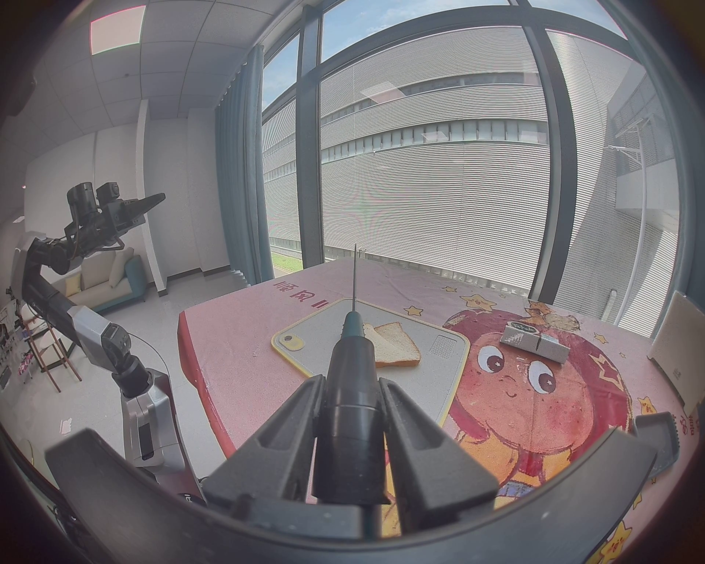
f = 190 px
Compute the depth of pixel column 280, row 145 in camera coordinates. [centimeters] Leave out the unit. 144.1
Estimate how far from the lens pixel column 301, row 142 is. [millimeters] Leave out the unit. 1116
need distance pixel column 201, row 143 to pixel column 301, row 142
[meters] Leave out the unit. 2.230
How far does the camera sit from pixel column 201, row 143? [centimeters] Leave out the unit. 190.8
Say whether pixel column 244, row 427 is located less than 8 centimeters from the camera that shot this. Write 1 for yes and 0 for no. 0
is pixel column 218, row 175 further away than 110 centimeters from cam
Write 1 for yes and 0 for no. 1
